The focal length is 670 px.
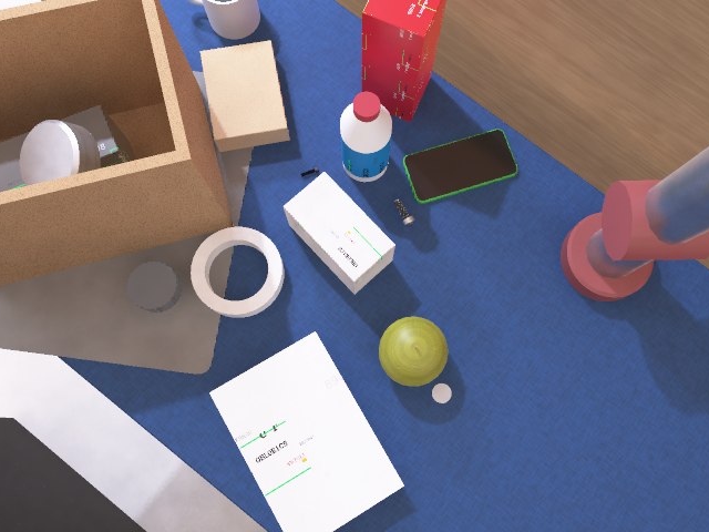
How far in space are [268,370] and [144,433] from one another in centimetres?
96.8

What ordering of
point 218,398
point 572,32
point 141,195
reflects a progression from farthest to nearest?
point 572,32, point 218,398, point 141,195

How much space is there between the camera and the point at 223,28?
0.899 meters

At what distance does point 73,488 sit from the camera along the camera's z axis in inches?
58.98

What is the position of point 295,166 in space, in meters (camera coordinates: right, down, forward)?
(-0.077, -0.129, 0.878)

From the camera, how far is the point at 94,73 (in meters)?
0.798

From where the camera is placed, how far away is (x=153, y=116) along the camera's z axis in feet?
2.918

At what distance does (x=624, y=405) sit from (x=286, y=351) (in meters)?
0.415

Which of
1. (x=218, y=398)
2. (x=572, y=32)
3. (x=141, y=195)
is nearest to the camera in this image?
(x=141, y=195)

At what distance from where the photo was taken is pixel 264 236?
82.8 cm

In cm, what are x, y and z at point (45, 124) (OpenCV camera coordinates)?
(-32.0, -14.7, 71.8)

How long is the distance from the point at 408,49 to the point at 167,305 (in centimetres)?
40.8

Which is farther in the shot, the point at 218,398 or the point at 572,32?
the point at 572,32

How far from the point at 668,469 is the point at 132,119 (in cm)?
80.0

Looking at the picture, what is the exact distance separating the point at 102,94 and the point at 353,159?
32.0 cm

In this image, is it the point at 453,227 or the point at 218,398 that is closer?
the point at 218,398

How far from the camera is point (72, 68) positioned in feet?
2.552

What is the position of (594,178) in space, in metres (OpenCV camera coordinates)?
(0.391, -0.142, 1.073)

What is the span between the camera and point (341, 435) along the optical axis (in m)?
0.765

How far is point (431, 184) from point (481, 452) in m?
0.339

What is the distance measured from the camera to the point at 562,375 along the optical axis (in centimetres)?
81.1

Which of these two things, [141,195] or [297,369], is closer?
[141,195]

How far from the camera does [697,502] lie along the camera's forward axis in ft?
2.542
